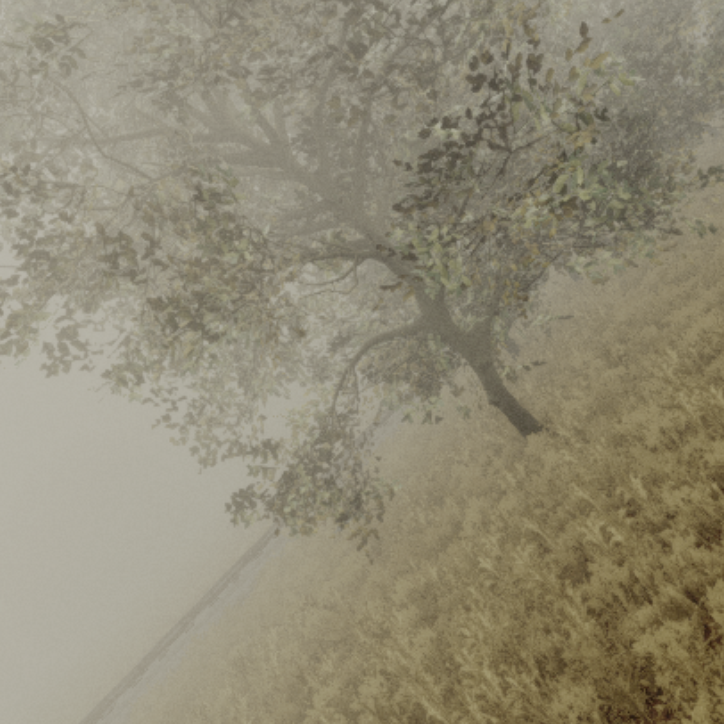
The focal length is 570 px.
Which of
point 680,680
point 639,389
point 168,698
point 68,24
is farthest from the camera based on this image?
point 168,698

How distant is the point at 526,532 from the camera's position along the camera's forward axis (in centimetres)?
914

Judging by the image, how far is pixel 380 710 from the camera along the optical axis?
8112 mm

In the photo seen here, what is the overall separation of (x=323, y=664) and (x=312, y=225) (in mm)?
7993

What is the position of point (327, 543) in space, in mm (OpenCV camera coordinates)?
(-1048, 4990, 17243)

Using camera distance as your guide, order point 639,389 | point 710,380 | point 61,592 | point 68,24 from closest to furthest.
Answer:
point 68,24
point 710,380
point 639,389
point 61,592

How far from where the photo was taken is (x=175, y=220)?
8467 mm

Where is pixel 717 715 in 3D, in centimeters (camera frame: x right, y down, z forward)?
(245, 239, 449)

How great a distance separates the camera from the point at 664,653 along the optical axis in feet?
16.4

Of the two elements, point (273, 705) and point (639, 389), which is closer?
point (639, 389)

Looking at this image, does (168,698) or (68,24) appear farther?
(168,698)

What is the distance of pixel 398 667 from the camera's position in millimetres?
8233

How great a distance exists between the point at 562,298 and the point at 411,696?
573 inches

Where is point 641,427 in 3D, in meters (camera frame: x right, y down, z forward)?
(3.98, 0.84, 8.62)

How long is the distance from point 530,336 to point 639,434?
10.5 m

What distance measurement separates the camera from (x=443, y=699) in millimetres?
7222

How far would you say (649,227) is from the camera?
1237 centimetres

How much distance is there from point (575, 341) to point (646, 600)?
8717 mm

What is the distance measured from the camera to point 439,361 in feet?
41.5

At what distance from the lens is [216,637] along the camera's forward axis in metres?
18.2

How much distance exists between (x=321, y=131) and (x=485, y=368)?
5.65 m

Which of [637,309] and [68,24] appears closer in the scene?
[68,24]
